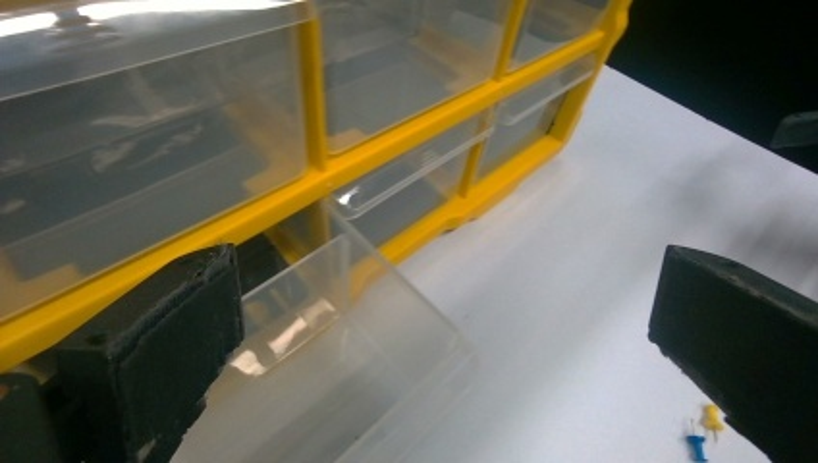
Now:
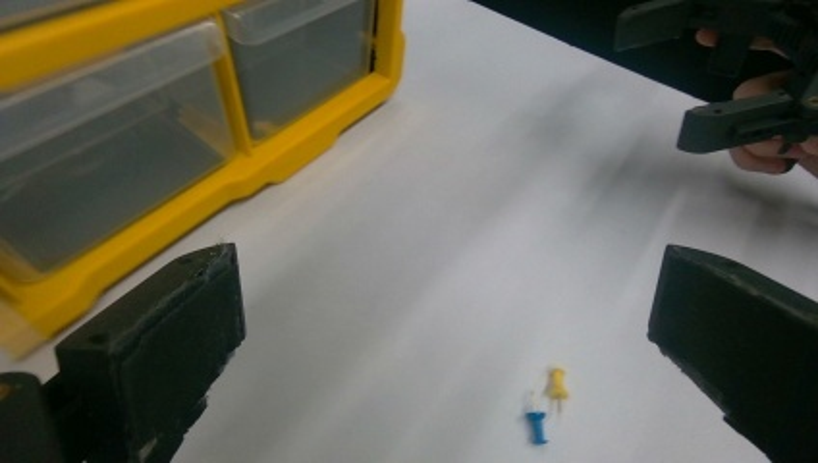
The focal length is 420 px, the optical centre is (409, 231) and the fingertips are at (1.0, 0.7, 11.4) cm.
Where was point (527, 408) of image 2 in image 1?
[688, 431]
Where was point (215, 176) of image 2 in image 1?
[436, 212]
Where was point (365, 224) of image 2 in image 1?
[543, 262]
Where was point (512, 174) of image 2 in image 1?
[660, 235]
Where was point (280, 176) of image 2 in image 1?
[478, 215]
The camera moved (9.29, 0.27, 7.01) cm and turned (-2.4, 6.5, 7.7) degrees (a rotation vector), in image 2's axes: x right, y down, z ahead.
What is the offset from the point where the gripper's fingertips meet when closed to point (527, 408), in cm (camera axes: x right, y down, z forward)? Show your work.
Match in image 1: (688, 431)
Lens distortion: small
Corrected for the turn = (688, 431) rotated by (2.4, -6.5, -7.7) degrees = (641, 365)
Disparity in x = 641 - 527 = 114 px
Pixels from centre = 641 - 409 = 232 px
Depth = (focal length * move right - pixels from centre * move ahead) / disparity = (420 * 9.29 - 232 * 7.01) / 114 = (3901.8 - 1626.32) / 114 = 2275.48 / 114 = 20.0 cm
Right of the camera = (x - centre x) * depth / focal length = (527 - 409) * 20.0 / 420 = 5.6 cm
Down from the camera = (y - centre y) * depth / focal length = (408 - 231) * 20.0 / 420 = 8.4 cm
Offset = (right, down, depth) - fingertips = (5.6, 8.4, 20.0) - (1.0, 0.7, 11.4) = (4.6, 7.7, 8.6) cm
Between the fingers? no
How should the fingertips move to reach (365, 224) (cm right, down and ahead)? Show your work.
Match in image 1: (543, 262)
Lens distortion: small
Corrected for the turn = (543, 262) rotated by (2.4, -6.5, -7.7) degrees = (494, 229)
Disparity in x = 494 - 365 = 129 px
Pixels from centre = 494 - 409 = 85 px
Depth = (focal length * move right - pixels from centre * move ahead) / disparity = (420 * 9.29 - 85 * 7.01) / 129 = (3901.8 - 595.85) / 129 = 3305.95 / 129 = 25.6 cm
Right of the camera = (x - centre x) * depth / focal length = (365 - 409) * 25.6 / 420 = -2.7 cm
Down from the camera = (y - centre y) * depth / focal length = (224 - 231) * 25.6 / 420 = -0.4 cm
Offset = (right, down, depth) - fingertips = (-2.7, -0.4, 25.6) - (1.0, 0.7, 11.4) = (-3.7, -1.1, 14.2) cm
Between the fingers? no
